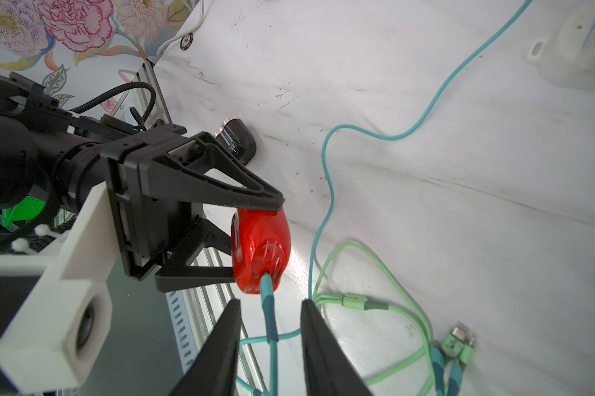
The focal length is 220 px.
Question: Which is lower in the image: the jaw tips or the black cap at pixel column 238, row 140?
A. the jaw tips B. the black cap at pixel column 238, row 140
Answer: A.

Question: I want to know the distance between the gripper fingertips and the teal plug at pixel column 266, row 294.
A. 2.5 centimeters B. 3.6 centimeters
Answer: A.

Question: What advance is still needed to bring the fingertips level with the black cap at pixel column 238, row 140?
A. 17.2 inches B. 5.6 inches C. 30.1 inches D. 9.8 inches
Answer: D.

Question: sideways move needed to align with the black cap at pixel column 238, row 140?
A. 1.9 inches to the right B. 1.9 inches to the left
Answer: B.

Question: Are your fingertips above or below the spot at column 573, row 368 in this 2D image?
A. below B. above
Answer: B.

